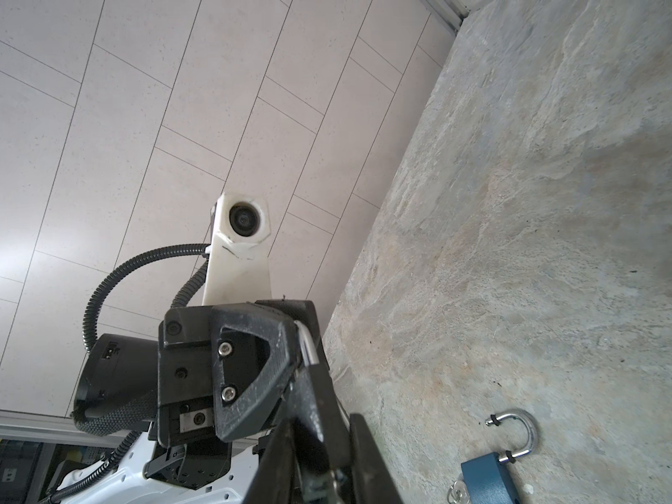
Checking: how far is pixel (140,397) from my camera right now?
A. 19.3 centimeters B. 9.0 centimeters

A.

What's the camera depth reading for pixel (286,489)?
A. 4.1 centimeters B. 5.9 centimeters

B.

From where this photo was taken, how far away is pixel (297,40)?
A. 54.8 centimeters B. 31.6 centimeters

A.

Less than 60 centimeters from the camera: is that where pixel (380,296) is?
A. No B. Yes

B.

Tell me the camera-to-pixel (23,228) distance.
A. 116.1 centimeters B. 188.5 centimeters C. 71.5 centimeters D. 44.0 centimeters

D.

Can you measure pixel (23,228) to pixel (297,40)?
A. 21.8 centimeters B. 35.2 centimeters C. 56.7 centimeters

C.

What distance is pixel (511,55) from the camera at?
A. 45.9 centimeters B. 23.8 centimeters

A.

